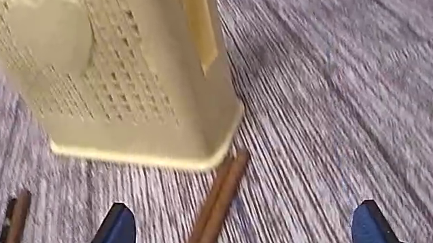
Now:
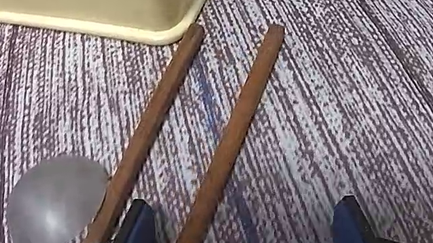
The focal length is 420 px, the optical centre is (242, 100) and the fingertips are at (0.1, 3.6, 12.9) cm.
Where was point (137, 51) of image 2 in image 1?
[186, 178]
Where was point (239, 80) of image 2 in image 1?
[263, 194]
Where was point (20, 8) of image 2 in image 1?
[92, 146]
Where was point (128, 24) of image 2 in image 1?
[177, 157]
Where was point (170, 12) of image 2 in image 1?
[209, 146]
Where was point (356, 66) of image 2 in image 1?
[352, 172]
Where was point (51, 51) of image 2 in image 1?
[121, 181]
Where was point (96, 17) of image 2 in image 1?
[152, 152]
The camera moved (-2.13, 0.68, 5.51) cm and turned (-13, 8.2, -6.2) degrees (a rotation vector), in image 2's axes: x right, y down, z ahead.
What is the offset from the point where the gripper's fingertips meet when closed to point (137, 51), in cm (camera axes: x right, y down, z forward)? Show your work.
Match in image 1: (186, 178)
Lens distortion: too large to triangulate
Depth by eye ≈ 17.1 cm
Right of the camera = (x − centre x) × depth ÷ focal length = (137 − 242) × 17.1 ÷ 420 = -4.3 cm
Down from the camera = (y − centre y) × depth ÷ focal length = (51 − 100) × 17.1 ÷ 420 = -2.0 cm
From the fingertips = (right, down, depth) − fingertips = (-4.3, -2.0, 17.1) − (0.1, 3.6, 12.9) = (-4.4, -5.6, 4.2) cm
Between the fingers? no
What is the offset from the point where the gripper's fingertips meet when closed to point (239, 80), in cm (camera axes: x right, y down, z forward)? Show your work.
Match in image 1: (263, 194)
Lens distortion: small
With the camera's turn undone = (263, 194) rotated by (13, -8.2, 6.2) degrees = (198, 96)
Shift in x = 198 − 239 = -41 px
Pixels from centre = 198 − 242 = -44 px
Depth = (focal length × move right − pixels from centre × move ahead) ÷ shift = (420 × (-2.13) − (-44) × 5.51) ÷ (-41) = (-894.6 − (-242.44)) ÷ (-41) = -652.16 ÷ (-41) = 15.9 cm
Right of the camera = (x − centre x) × depth ÷ focal length = (239 − 242) × 15.9 ÷ 420 = -0.1 cm
Down from the camera = (y − centre y) × depth ÷ focal length = (80 − 100) × 15.9 ÷ 420 = -0.8 cm
From the fingertips = (right, down, depth) − fingertips = (-0.1, -0.8, 15.9) − (0.1, 3.6, 12.9) = (-0.2, -4.4, 3.0) cm
Between the fingers? no
